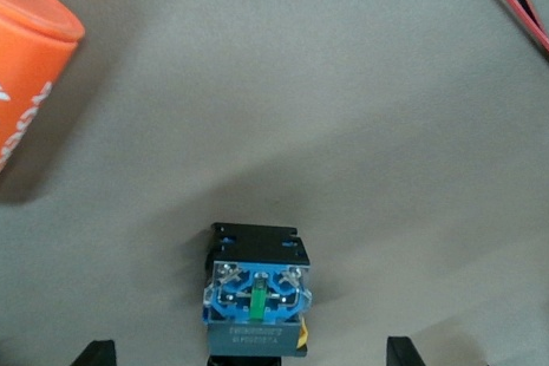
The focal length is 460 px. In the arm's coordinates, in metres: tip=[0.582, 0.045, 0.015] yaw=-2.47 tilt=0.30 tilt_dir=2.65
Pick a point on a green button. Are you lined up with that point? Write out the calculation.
Green button: pixel (253, 342)
Going straight down, the gripper lands at: (254, 348)
Offset right in the image ≈ -0.001 m
Offset up in the image ≈ 0.005 m
Image right, in the arm's axes = (cos(yaw), sin(yaw)) = (cos(-2.47), sin(-2.47)) = (-0.783, -0.622)
Image up, in the arm's axes = (-sin(yaw), cos(yaw)) = (0.622, -0.783)
Move = offset right × image right + offset up × image up = -0.001 × (-0.783, -0.622) + 0.005 × (0.622, -0.783) = (0.004, -0.003) m
New position = tip + move = (0.582, 0.045) + (0.004, -0.003) = (0.586, 0.042) m
Distance to move = √(0.004² + (-0.003)²) = 0.005 m
Lined up (within 0.02 m)? 0.005 < 0.02, so yes
